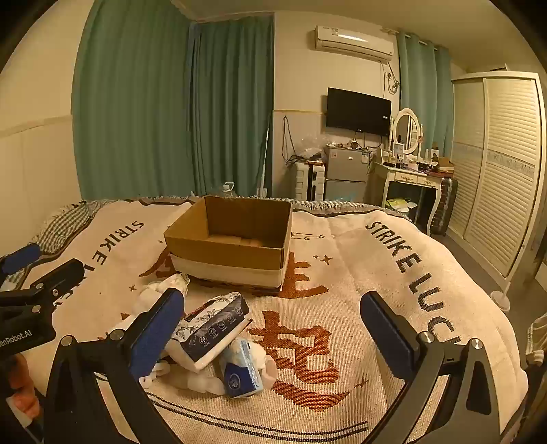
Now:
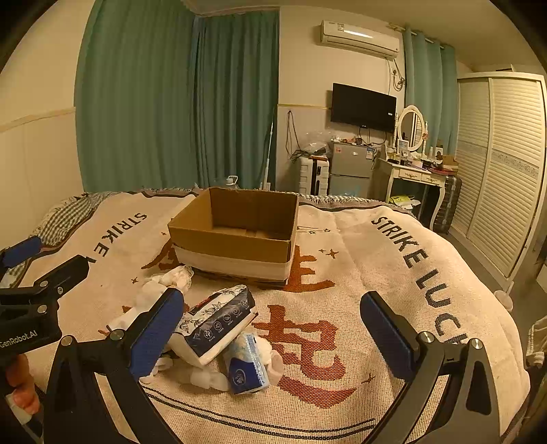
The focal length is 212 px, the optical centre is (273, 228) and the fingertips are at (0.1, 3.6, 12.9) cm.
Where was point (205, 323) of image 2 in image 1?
[200, 330]
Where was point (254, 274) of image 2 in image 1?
[249, 281]
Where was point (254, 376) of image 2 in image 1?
[248, 380]
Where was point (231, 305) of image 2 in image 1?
[225, 312]
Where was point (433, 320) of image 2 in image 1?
[426, 324]
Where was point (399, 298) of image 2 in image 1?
[392, 302]
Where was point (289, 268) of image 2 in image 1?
[282, 275]
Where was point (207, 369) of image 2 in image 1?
[203, 374]
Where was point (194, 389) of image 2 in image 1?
[191, 393]
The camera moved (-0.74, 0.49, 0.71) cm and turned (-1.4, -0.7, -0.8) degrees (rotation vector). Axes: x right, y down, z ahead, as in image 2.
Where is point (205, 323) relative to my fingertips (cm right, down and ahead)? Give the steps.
Same point in image 1: (200, 330)
Lens distortion: too large to triangulate
Estimated depth ≈ 20.4 cm
Right of the camera ≈ -7.3 cm
Down from the camera ≈ 10.2 cm
Offset = (right, down, depth) - fingertips = (-7.3, 10.2, 20.4) - (0.1, 3.6, 12.9) = (-7.4, 6.6, 7.5) cm
Between the fingers? no
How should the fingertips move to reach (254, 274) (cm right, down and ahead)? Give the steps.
Same point in image 1: (249, 281)
Lens distortion: small
Without the rotation = (249, 281) rotated by (1.4, 0.7, 0.8) degrees = (251, 275)
Parallax in x = 251 - 254 = -3 px, too small to triangulate
Estimated depth ≈ 35.3 cm
Right of the camera = (x - centre x) * depth / focal length = (254 - 273) * 35.3 / 212 = -3.2 cm
Down from the camera = (y - centre y) * depth / focal length = (274 - 228) * 35.3 / 212 = 7.7 cm
Offset = (right, down, depth) - fingertips = (-3.2, 7.7, 35.3) - (0.1, 3.6, 12.9) = (-3.3, 4.1, 22.4) cm
Between the fingers? no
